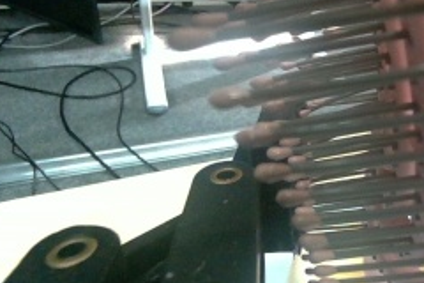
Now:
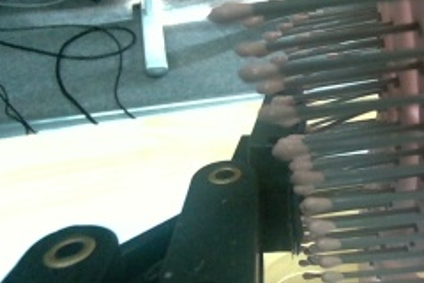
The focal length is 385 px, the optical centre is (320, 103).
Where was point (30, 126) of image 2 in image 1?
[37, 165]
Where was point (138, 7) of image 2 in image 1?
[137, 47]
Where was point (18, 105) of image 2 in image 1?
[24, 144]
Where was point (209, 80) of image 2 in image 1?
[207, 117]
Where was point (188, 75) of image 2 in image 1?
[187, 112]
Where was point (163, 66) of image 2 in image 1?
[163, 104]
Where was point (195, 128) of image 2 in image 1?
hidden
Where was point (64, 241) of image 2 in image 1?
on the gripper
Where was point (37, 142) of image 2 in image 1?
[100, 191]
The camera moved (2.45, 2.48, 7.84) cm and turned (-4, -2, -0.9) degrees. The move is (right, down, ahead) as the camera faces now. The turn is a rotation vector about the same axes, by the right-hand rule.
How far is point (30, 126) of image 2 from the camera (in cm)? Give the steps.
In image 1: (37, 165)
Lens distortion: small
With the camera's turn undone = (37, 165) rotated by (4, 2, 0.9) degrees = (59, 132)
Disparity in x = 59 − 30 = 29 px
Pixels from centre = 59 − 320 = -261 px
Depth = (focal length × move right − pixels from centre × move ahead) ÷ disparity = (385 × 2.45 − (-261) × 7.84) ÷ 29 = (943.25 − (-2046.24)) ÷ 29 = 2989.49 ÷ 29 = 103.1 cm
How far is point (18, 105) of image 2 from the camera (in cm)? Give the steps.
In image 1: (24, 144)
Lens distortion: small
With the camera's turn undone = (24, 144) rotated by (4, 2, 0.9) degrees = (46, 112)
Disparity in x = 46 − 18 = 28 px
Pixels from centre = 46 − 320 = -274 px
Depth = (focal length × move right − pixels from centre × move ahead) ÷ disparity = (385 × 2.45 − (-274) × 7.84) ÷ 28 = (943.25 − (-2148.16)) ÷ 28 = 3091.41 ÷ 28 = 110.4 cm
